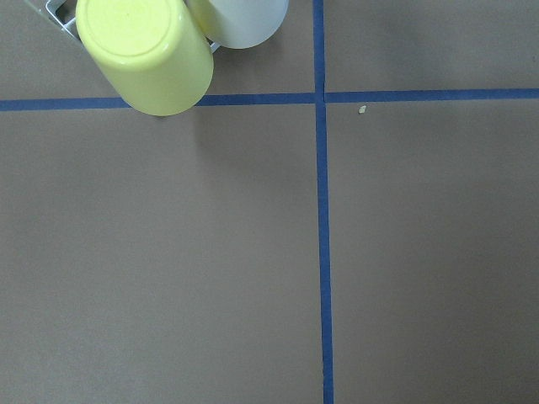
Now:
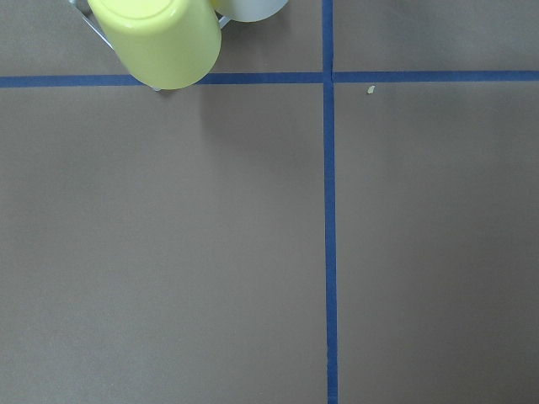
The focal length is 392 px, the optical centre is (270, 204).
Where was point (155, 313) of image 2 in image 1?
[152, 332]
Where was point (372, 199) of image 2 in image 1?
[365, 216]
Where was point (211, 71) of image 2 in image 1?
[205, 95]
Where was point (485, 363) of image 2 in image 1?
[479, 377]
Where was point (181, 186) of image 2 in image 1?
[176, 206]
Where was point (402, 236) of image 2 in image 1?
[396, 253]
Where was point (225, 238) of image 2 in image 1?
[220, 257]
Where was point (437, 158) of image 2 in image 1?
[429, 176]
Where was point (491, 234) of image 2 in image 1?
[483, 250]
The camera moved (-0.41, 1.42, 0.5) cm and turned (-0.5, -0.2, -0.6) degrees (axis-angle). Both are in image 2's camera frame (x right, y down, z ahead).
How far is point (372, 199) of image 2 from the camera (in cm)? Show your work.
Match in image 1: (365, 216)
Lens distortion: small
Without the rotation = (365, 216) rotated by (0.5, 0.2, 0.6) degrees = (366, 214)
Shift in y = 214 - 199 = 15 px
Pixels from centre = 214 - 204 = 10 px
Depth = (focal length · move down - pixels from centre · move ahead) / shift = (392 · 1.42 - 10 · 0.5) / 15 = (556.64 - 5) / 15 = 551.64 / 15 = 36.8 cm
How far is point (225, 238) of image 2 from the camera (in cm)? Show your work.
Match in image 1: (220, 257)
Lens distortion: small
Without the rotation = (220, 257) rotated by (0.5, 0.2, 0.6) degrees = (221, 253)
Shift in y = 253 - 238 = 15 px
Pixels from centre = 253 - 204 = 49 px
Depth = (focal length · move down - pixels from centre · move ahead) / shift = (392 · 1.42 - 49 · 0.5) / 15 = (556.64 - 24.5) / 15 = 532.14 / 15 = 35.5 cm
